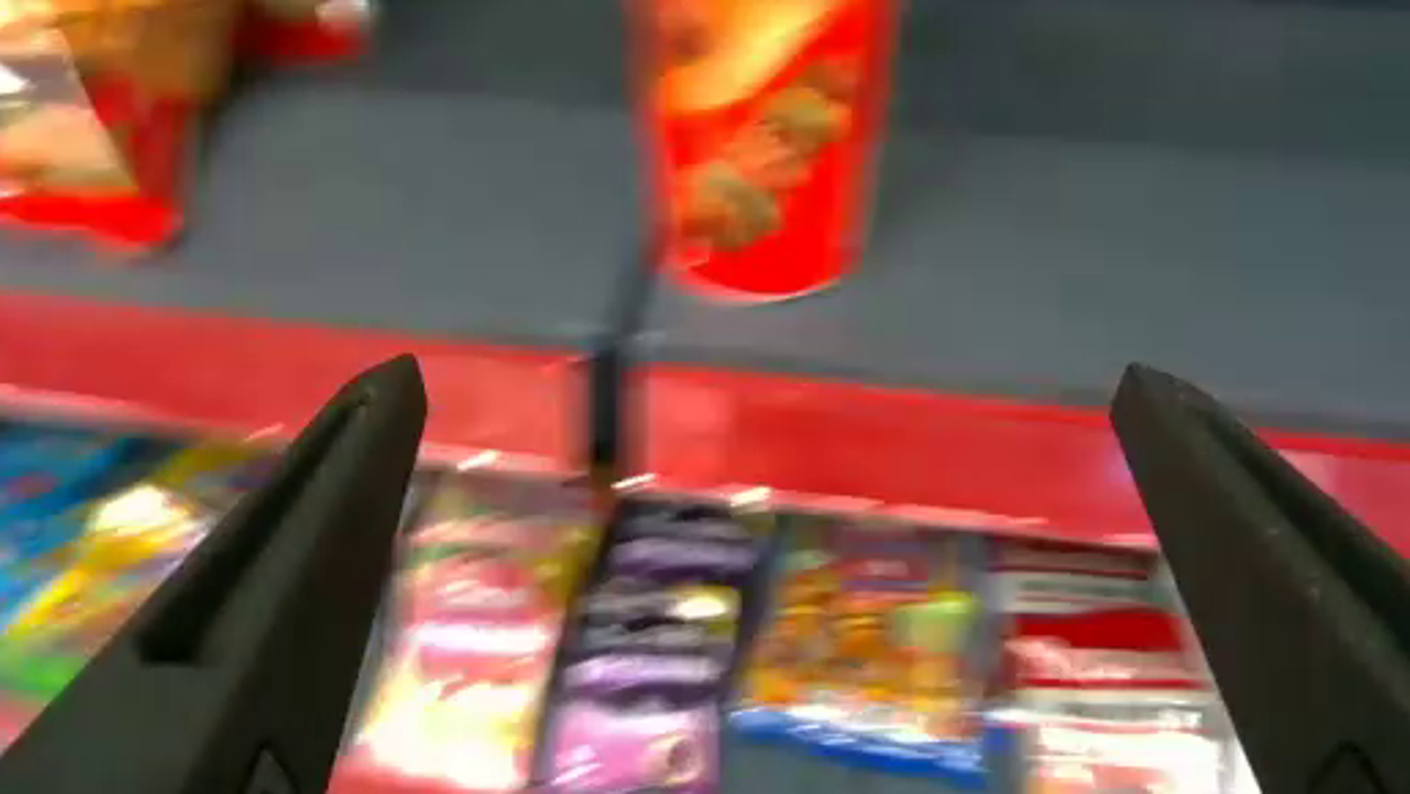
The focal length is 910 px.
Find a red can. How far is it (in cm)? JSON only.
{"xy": [765, 88], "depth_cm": 23.3}
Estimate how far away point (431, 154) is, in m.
0.343
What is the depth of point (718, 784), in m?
0.581
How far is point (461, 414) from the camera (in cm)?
28.2
